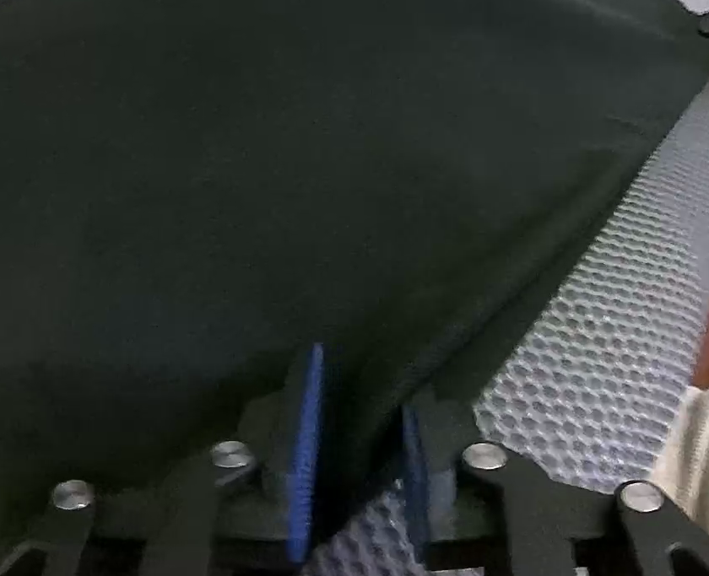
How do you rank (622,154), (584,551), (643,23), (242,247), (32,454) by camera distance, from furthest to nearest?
(643,23) > (622,154) > (242,247) > (32,454) > (584,551)

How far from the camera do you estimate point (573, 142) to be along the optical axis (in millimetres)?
182

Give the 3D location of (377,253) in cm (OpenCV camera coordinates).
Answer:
(0.6, -0.9, 14.2)

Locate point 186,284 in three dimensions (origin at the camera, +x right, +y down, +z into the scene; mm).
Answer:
(-41, 0, 124)

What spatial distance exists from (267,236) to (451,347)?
5.5 cm

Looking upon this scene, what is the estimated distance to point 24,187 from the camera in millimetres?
119

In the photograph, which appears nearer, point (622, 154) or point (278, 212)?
point (278, 212)

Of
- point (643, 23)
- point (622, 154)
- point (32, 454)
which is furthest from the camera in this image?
point (643, 23)

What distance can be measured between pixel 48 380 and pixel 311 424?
6.5cm

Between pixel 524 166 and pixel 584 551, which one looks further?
pixel 524 166

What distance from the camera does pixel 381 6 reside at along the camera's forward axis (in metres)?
0.181

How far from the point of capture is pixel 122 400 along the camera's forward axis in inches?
4.32

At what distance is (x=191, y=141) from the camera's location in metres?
0.139

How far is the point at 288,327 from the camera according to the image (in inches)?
5.01

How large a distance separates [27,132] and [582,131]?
0.650 ft

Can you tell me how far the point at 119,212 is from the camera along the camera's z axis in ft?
0.410

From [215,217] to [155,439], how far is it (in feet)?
0.194

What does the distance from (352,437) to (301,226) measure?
5.7cm

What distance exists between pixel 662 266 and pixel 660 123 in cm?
8.3

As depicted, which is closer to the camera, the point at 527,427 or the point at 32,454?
the point at 32,454

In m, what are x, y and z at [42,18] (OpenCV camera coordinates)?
(-0.109, -0.090, 0.138)

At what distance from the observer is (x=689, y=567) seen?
54mm

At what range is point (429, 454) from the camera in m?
0.084
